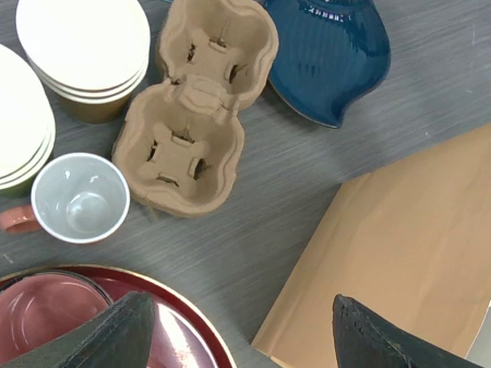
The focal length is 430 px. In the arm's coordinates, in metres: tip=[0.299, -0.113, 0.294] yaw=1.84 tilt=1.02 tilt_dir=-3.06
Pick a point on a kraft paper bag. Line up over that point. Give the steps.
Kraft paper bag: pixel (420, 237)
Where the gripper would land: (161, 299)
Error right in the picture ≈ 0.146 m
Error up in the picture ≈ 0.039 m
Picture right, in the arm's axes = (cos(yaw), sin(yaw)) = (cos(1.84), sin(1.84)) = (-0.266, 0.964)
Picture up, in the arm's axes = (-sin(yaw), cos(yaw)) = (-0.964, -0.266)
Move = error right × picture right + error up × picture up = 0.146 × (-0.266, 0.964) + 0.039 × (-0.964, -0.266) = (-0.076, 0.130) m
Goal = tip + move = (0.299, -0.113) + (-0.076, 0.130) = (0.223, 0.017) m
Distance to move = √((-0.076)² + 0.130²) = 0.151 m
Lined up before moving (within 0.02 m)? 0.151 ≥ 0.02, so no
